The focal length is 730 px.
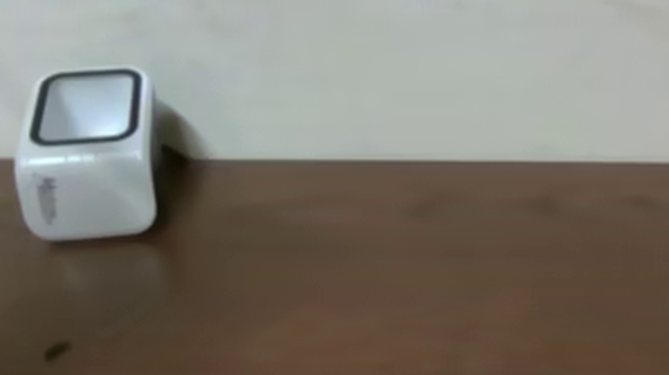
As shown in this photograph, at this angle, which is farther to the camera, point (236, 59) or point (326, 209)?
point (236, 59)

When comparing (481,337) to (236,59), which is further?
(236,59)

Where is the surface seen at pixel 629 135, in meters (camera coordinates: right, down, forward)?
(0.243, -0.042, 0.590)

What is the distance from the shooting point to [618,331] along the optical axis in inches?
15.42

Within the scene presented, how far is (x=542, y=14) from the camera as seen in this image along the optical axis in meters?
0.56

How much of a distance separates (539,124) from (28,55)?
0.42 m

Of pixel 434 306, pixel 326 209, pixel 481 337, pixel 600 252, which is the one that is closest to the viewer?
pixel 481 337

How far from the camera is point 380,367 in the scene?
0.37m

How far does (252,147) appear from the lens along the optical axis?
63.2 cm

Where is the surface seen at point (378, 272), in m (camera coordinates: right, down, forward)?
(0.028, 0.055, 0.459)

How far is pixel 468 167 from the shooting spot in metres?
0.60

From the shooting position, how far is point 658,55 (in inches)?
22.11

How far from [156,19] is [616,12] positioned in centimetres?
35.4

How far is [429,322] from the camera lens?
408 millimetres

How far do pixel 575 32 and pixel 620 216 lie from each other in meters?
0.15

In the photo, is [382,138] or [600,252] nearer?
[600,252]

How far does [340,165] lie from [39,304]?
26.6cm

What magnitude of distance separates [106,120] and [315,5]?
7.01 inches

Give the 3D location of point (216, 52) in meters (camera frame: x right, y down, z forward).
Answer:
(-0.092, -0.105, 0.601)

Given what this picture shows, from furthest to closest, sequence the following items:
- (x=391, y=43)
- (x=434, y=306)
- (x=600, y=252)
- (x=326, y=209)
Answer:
(x=391, y=43) → (x=326, y=209) → (x=600, y=252) → (x=434, y=306)

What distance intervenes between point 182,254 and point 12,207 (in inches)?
6.48

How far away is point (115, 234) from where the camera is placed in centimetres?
51.2

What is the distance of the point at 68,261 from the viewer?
0.49m
